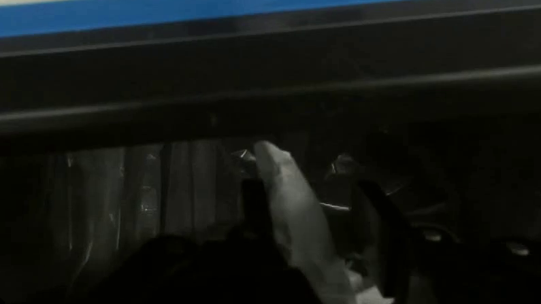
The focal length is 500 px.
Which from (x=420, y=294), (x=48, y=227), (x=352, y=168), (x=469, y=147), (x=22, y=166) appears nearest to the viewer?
(x=420, y=294)

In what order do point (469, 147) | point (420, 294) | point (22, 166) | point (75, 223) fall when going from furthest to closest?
point (469, 147), point (75, 223), point (22, 166), point (420, 294)

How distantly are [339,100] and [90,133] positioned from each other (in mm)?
62

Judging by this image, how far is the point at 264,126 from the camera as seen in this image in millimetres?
126

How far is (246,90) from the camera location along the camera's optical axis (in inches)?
4.68

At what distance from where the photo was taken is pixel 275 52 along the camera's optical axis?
12.4 cm

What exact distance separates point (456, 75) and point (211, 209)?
40.2cm

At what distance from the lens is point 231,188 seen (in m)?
0.52

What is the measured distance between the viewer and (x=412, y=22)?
12.9 centimetres

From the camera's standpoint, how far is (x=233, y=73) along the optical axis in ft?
0.40

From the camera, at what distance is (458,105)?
5.06 inches

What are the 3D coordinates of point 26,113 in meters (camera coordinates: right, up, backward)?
(-0.058, 0.009, -0.114)

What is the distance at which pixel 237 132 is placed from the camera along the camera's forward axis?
127 millimetres

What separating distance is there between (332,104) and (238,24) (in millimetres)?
32

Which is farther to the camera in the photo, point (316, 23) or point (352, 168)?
point (352, 168)

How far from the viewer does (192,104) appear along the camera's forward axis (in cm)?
11.8

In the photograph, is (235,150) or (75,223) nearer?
(75,223)

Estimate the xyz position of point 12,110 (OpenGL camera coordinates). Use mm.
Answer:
(-62, 10, -114)

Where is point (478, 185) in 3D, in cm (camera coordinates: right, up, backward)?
(16.4, -2.6, -41.7)

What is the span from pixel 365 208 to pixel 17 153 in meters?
0.10

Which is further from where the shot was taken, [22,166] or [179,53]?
[22,166]

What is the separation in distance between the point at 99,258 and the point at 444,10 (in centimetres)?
35.0
